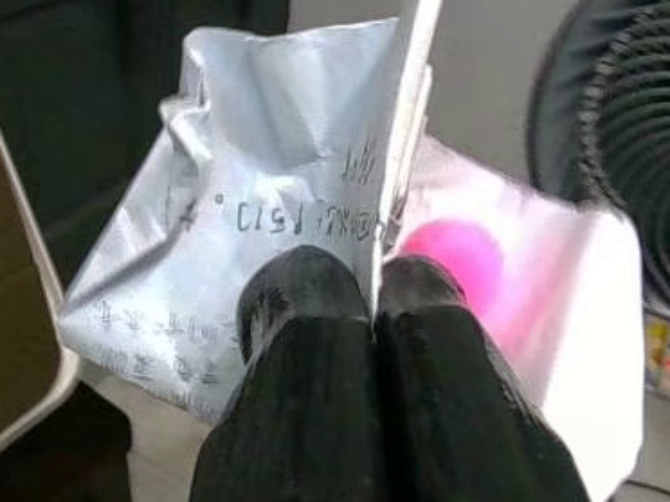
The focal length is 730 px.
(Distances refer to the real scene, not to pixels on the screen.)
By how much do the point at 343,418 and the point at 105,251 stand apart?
0.078 meters

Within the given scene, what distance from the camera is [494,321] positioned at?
0.124 m

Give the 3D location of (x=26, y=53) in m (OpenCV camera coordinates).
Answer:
(-0.403, -0.258, 0.938)

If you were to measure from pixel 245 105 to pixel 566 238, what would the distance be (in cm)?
5.8

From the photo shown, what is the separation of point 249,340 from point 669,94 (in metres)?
0.430

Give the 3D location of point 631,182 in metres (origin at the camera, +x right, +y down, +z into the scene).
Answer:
(0.193, -0.045, 0.490)

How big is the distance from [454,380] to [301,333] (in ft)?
0.050

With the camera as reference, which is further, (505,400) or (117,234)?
(117,234)

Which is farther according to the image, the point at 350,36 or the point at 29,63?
the point at 29,63

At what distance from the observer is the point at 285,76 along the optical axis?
0.395 feet

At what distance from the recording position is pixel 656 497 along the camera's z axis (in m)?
1.045

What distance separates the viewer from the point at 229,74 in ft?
0.405

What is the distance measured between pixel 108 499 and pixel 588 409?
20.35 inches

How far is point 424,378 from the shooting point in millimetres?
69

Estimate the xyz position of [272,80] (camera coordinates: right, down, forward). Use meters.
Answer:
(-0.010, -0.028, 0.121)

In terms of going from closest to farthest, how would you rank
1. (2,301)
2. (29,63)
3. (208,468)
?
1. (208,468)
2. (2,301)
3. (29,63)

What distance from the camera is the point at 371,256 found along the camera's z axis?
0.100m

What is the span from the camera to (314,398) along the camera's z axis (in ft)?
0.212

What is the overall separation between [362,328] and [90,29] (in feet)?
3.489

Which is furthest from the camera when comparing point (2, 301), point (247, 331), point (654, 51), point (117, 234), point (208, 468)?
point (654, 51)

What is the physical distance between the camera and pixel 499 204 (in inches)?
5.15

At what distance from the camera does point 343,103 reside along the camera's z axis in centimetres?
11.7

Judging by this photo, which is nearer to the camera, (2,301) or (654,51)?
(2,301)
